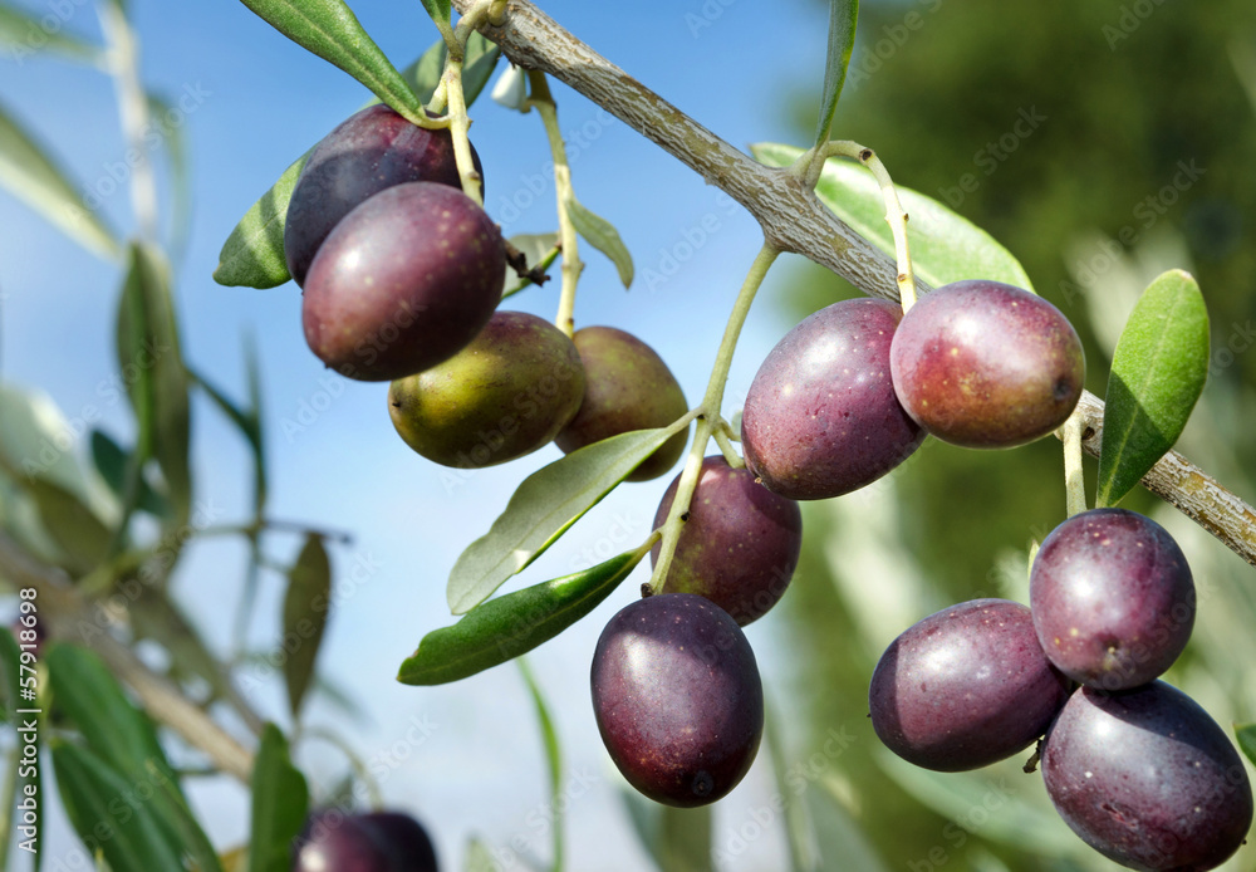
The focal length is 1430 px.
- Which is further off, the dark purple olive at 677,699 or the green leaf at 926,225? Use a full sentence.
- Looking at the dark purple olive at 677,699 and the green leaf at 926,225, the one further back is the green leaf.
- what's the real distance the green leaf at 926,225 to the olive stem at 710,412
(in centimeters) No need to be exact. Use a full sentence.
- The segment joining the green leaf at 926,225 and the olive stem at 710,412 has a length of 5 centimeters.
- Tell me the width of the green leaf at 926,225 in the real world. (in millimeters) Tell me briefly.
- The green leaf at 926,225 measures 9 millimeters across.
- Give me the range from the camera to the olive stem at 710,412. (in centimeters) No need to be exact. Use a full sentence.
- From where the picture was taken, the olive stem at 710,412 is about 15 centimeters away.
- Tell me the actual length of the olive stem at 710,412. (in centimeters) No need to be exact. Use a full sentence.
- The length of the olive stem at 710,412 is about 4 centimeters.
